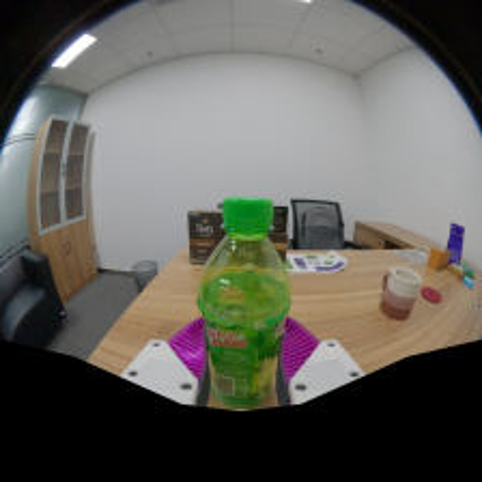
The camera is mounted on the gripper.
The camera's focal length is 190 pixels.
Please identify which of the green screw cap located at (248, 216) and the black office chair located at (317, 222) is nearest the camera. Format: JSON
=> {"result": "green screw cap"}
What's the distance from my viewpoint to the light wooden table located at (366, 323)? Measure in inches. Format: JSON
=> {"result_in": 10}
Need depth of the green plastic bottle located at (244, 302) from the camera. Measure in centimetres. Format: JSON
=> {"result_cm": 9}
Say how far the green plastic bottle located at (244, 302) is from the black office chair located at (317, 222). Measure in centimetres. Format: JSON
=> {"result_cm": 126}
